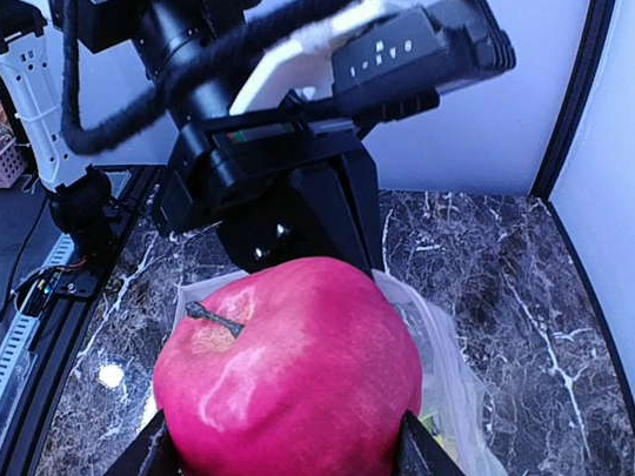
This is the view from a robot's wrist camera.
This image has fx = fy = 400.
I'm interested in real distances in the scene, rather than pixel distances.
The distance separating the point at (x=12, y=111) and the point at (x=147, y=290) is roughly 19 inches.
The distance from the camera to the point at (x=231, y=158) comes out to 5 inches.
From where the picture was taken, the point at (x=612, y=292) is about 19 inches away.
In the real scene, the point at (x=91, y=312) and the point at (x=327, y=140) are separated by 18 inches, point to point.
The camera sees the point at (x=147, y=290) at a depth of 20 inches.
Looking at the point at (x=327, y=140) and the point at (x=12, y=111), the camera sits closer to the point at (x=327, y=140).
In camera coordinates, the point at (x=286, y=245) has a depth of 6 inches.
